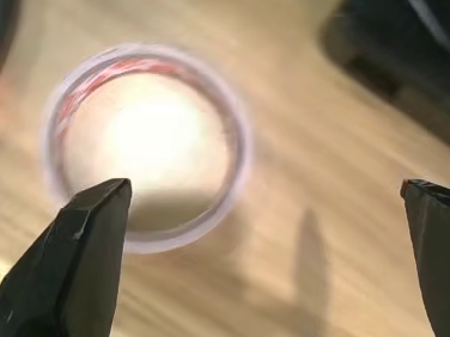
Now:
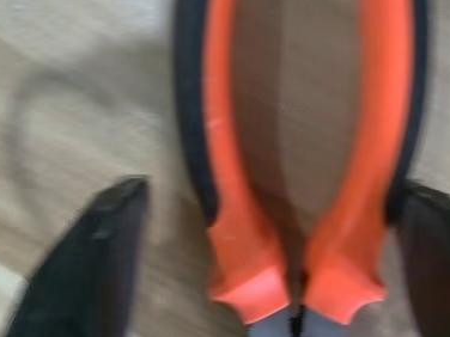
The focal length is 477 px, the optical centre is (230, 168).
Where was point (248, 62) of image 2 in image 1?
out of view
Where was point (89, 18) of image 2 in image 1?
out of view
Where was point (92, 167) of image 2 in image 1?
out of view
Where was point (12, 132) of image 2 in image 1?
out of view
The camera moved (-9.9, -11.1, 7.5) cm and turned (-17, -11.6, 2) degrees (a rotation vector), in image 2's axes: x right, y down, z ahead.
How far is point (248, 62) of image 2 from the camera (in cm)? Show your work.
In image 1: out of view, so can't triangulate
Depth by eye ≈ 11.7 cm
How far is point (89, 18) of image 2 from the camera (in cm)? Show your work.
In image 1: out of view, so can't triangulate
Depth by eye ≈ 11.5 cm
